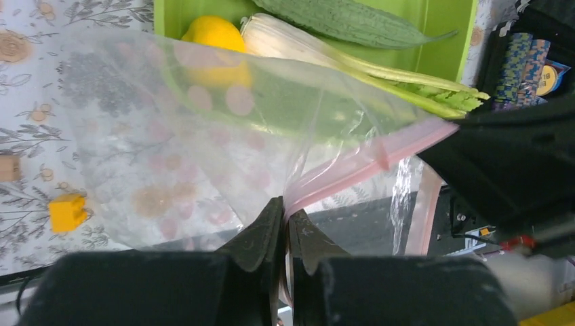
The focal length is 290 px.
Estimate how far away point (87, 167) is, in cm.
32.1
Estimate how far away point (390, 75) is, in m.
0.355
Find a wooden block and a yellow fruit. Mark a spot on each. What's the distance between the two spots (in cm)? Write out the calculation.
Wooden block: at (11, 174), depth ≈ 28.9 cm
Yellow fruit: at (212, 32), depth ≈ 27.7 cm
Difference across the image ≈ 24.7 cm
Depth difference = 28.9 − 27.7 = 1.2 cm
Distance = √(difference across the image² + depth difference²) = √(24.7² + 1.2²) = 24.7 cm
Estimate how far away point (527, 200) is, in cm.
15.7
